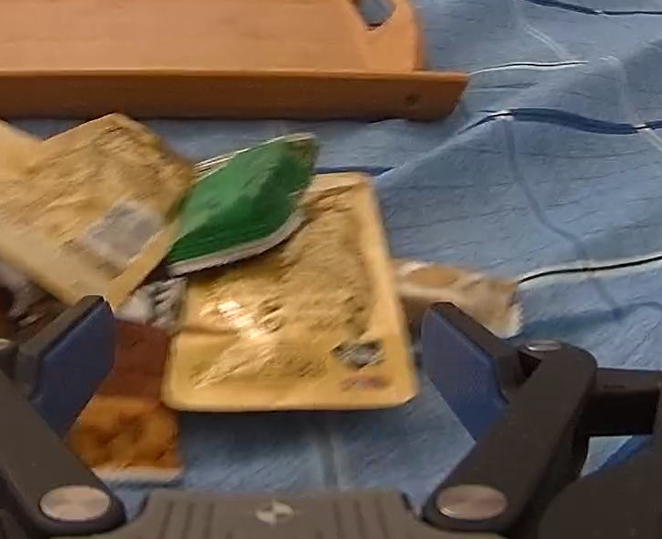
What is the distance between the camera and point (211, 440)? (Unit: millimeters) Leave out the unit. 173
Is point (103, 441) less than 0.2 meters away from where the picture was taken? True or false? True
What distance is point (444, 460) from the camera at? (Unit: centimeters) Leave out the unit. 17
